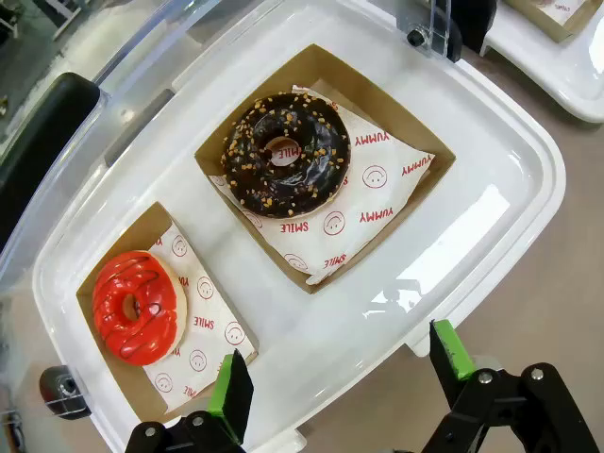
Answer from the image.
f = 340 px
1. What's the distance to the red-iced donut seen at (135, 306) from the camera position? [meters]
~0.234 m.
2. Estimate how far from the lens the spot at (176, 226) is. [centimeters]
~25.0 cm.
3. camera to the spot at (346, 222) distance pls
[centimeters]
~22.9 cm.
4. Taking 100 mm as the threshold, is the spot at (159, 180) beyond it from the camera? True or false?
True.
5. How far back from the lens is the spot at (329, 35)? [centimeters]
~26.3 cm.
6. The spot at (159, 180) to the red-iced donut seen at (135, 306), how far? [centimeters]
~10.3 cm.
